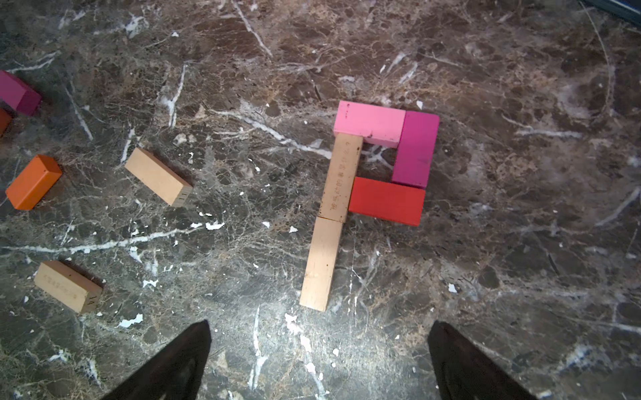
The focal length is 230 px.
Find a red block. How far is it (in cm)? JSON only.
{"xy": [386, 200], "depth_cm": 19.4}
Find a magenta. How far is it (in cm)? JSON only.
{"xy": [414, 151], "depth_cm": 19.4}
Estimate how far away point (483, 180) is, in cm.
19.7
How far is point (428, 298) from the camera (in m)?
0.196
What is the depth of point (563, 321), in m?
0.178
